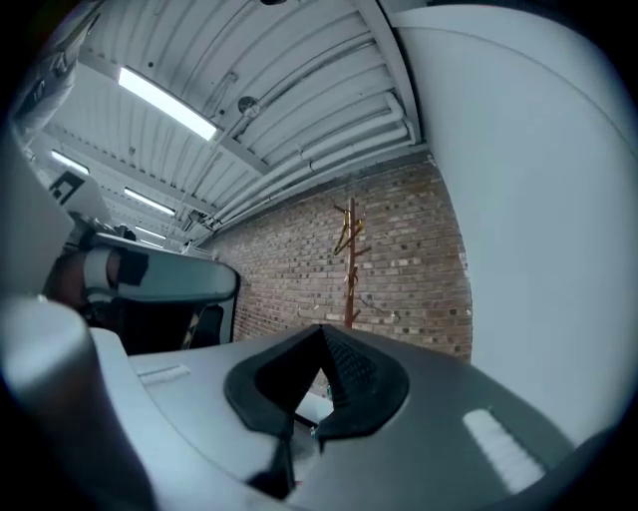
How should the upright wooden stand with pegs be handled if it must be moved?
It should be gripped firmly by its central pole and kept upright so that it does not tip over.
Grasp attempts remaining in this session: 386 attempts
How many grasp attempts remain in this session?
386 attempts
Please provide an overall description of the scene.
The photo is a wide-angle view of an indoor space with a brick wall, a white ribbed ceiling and long bright light fixtures. A wooden stand with several pegs is positioned in front of the bricks, and a plain pale surface fills the right side. Dark gripper jaws and a smooth grey surface occupy the foreground.
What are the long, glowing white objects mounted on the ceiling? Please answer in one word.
Lights
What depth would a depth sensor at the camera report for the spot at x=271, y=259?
About 1.73 meters from the camera.
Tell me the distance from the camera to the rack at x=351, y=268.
The depth is 0.60 meters.
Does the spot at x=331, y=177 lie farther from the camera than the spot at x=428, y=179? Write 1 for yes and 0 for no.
1
